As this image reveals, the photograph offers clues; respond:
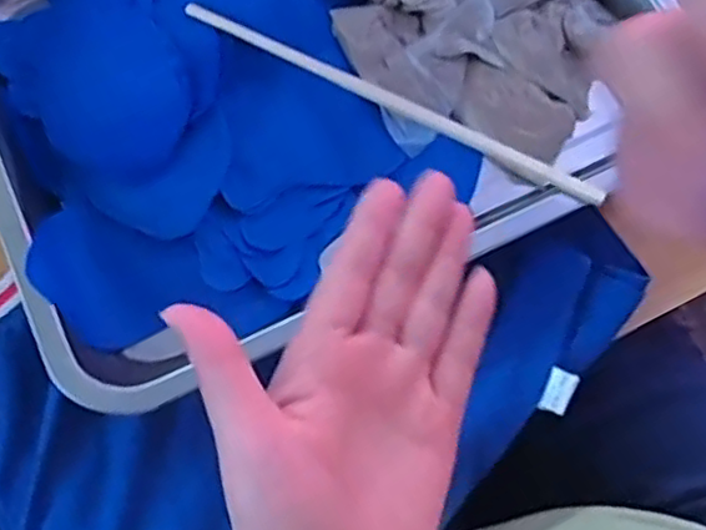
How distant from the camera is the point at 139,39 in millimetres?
390

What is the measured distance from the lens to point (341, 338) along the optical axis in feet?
0.907

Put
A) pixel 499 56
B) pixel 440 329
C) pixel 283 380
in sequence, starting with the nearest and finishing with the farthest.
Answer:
pixel 283 380, pixel 440 329, pixel 499 56

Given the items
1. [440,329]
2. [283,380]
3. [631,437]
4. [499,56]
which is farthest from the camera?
[631,437]

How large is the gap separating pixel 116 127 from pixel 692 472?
0.364 m

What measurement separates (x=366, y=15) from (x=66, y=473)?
26.9 centimetres

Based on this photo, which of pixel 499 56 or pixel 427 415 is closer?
pixel 427 415

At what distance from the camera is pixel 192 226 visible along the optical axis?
0.364 metres

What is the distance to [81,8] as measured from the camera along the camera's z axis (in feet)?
1.332

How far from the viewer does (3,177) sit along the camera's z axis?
35.3 cm

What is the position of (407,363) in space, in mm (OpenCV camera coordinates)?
(19, 35, 286)

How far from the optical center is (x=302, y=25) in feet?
1.268

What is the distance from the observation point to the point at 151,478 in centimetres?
36.3

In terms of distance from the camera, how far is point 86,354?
1.113 ft

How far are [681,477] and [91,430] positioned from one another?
12.54 inches

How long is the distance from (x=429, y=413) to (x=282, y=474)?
2.48 inches

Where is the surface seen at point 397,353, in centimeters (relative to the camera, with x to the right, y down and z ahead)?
(1.6, 3.1, 28.5)

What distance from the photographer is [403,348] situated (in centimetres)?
28.7

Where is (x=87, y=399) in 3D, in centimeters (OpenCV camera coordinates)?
(-11.2, 5.6, 33.0)

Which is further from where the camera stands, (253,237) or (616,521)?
(616,521)

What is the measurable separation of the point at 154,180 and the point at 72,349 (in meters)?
0.087

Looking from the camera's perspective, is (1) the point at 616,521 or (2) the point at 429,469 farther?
(1) the point at 616,521

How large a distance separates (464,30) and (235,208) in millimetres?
155
